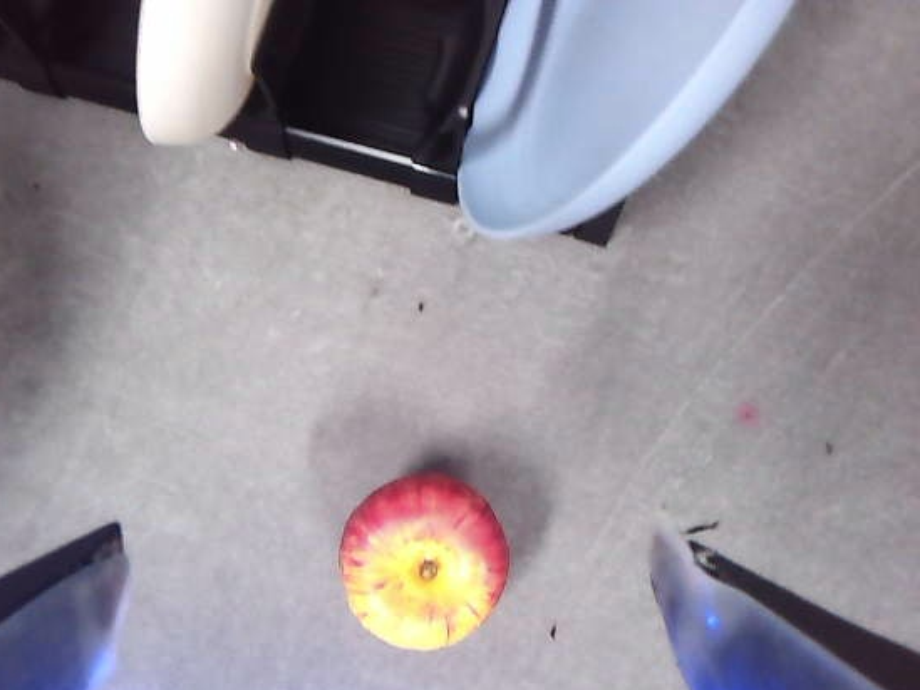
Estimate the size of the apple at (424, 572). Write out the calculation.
Real size ≈ 6.8 cm
Edges: (424, 474), (424, 648)
Size in pixels = 648 − 474 = 174 px
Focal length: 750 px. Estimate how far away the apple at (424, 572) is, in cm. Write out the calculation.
Distance = focal length × real size ÷ size in pixels = 750 × 6.8 ÷ 174 = 29.3 cm
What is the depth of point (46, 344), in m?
0.39
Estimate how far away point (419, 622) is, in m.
0.29
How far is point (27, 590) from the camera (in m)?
0.10
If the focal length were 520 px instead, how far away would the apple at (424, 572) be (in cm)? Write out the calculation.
Distance = focal length × real size ÷ size in pixels = 520 × 6.8 ÷ 174 = 20.3 cm
